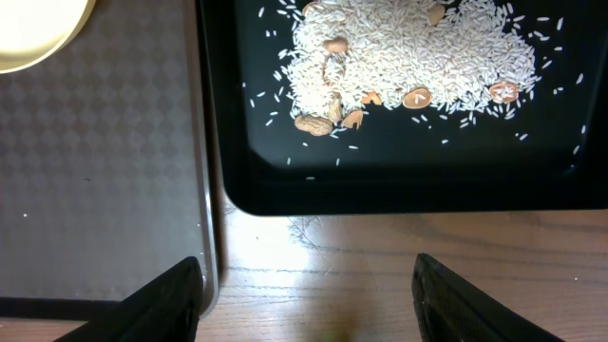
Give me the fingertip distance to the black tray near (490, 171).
20.3 cm
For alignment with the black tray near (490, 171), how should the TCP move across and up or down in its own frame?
right 14.4 cm, down 2.7 cm
